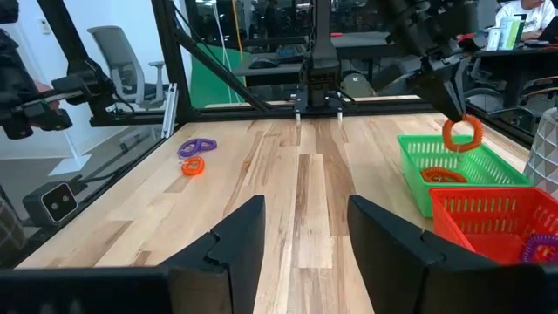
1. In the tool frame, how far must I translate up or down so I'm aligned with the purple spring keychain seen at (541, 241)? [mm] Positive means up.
-107
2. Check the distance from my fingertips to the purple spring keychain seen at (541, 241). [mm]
282
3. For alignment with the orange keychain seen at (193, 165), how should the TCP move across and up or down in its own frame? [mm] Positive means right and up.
(-173, -141)
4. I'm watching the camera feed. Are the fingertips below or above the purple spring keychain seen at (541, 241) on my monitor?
above
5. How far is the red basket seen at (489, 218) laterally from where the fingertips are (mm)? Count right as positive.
221
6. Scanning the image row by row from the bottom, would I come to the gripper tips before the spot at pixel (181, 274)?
no
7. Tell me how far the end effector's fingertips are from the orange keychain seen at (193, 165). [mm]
450
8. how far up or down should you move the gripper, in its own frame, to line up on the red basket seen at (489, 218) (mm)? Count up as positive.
-116
